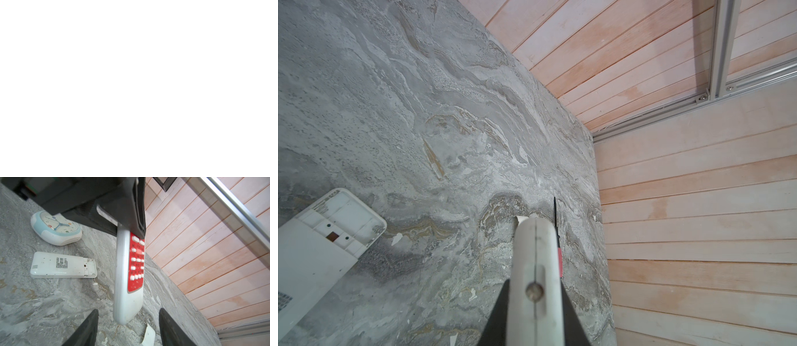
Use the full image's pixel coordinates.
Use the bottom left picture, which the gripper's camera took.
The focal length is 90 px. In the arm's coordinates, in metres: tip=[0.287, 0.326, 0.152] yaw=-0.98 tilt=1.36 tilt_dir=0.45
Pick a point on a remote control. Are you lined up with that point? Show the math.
Remote control: at (135, 267)
Going straight down, the gripper lands at: (127, 313)
Gap right in the picture ≈ -0.007 m (as if seen from straight overhead; perspective puts the point's pixel right of the landing spot)
Gap up in the picture ≈ 0.036 m
Picture right, in the arm's axes = (cos(yaw), sin(yaw)) = (cos(-0.98), sin(-0.98)) = (0.557, -0.830)
Picture up, in the arm's axes = (-sin(yaw), cos(yaw)) = (0.830, 0.557)
Move = gap right * picture right + gap up * picture up = -0.007 * (0.557, -0.830) + 0.036 * (0.830, 0.557) = (0.026, 0.026) m
Target = tip + move = (0.287, 0.326) + (0.026, 0.026) = (0.313, 0.352) m
Distance to move = sqrt(0.026^2 + 0.026^2) = 0.037 m
Lined up (within 0.02 m)? 0.037 >= 0.02, so no
